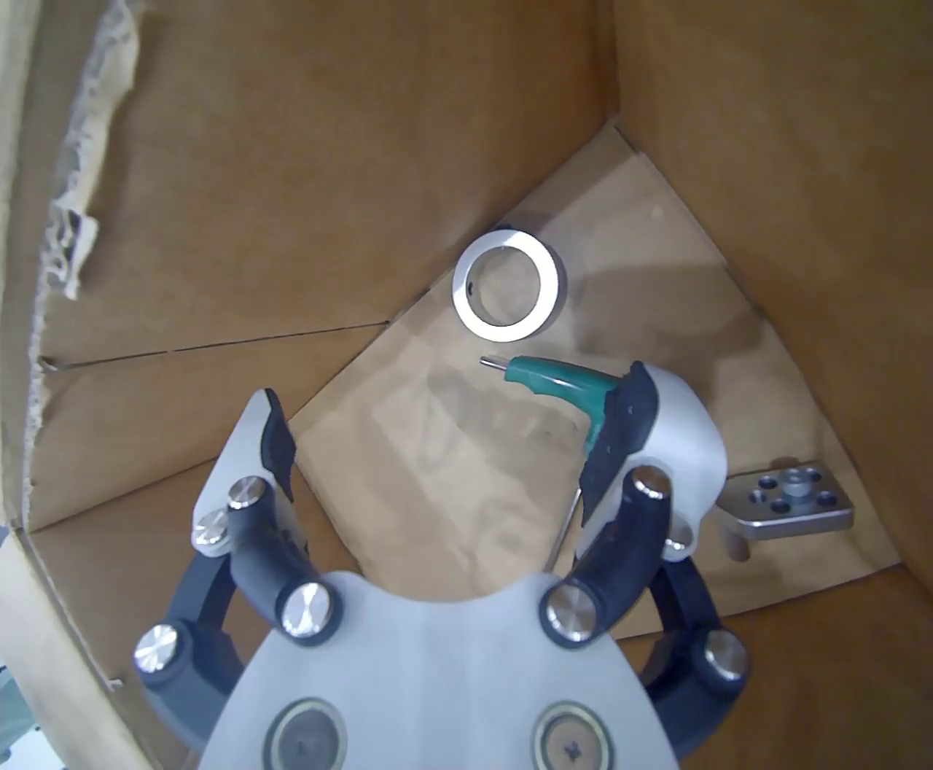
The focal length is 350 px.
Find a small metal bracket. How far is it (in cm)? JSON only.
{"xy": [791, 501], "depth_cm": 12.5}
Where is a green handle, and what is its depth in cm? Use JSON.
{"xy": [581, 386], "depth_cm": 15.2}
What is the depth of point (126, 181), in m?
0.056
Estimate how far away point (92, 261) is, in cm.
6.5
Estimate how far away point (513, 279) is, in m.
0.175
